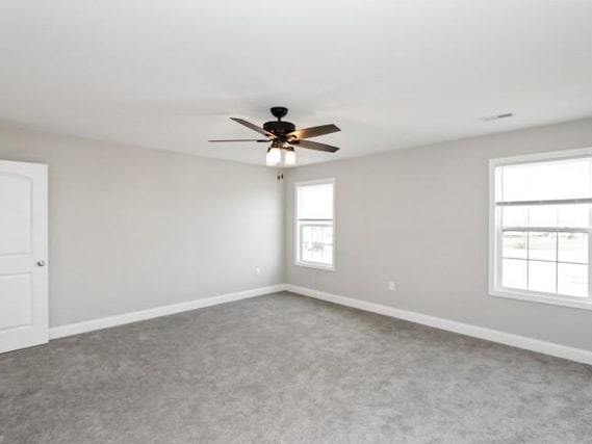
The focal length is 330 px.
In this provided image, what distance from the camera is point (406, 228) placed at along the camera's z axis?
4.79 meters

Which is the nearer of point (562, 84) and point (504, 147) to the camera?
point (562, 84)

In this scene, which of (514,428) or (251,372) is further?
(251,372)

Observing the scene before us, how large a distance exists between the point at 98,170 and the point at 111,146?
375 mm

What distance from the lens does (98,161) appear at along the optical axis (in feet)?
14.7

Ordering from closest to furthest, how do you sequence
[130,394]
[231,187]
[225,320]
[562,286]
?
[130,394]
[562,286]
[225,320]
[231,187]

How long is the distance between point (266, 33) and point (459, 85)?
1.60m

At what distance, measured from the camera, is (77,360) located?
350cm

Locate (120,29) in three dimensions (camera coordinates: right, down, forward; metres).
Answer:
(-0.99, -1.08, 1.91)

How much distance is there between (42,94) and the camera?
289 cm

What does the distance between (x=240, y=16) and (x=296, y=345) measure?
328 cm

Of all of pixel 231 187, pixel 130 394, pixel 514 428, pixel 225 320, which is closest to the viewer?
pixel 514 428

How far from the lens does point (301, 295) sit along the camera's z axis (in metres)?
6.21

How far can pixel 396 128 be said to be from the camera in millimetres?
3780

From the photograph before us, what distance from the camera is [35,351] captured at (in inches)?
147

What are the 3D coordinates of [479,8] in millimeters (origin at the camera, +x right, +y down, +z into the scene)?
(927, -1078, 1646)

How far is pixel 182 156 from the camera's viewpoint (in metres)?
5.26

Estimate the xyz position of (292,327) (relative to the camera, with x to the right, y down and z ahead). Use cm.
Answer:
(-4, 142, 448)

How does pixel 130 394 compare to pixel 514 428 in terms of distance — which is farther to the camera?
pixel 130 394

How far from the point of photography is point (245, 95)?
9.23 feet

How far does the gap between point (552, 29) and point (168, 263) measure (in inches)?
199

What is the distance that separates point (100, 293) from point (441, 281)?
457 cm

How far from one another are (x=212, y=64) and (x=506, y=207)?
3.56m
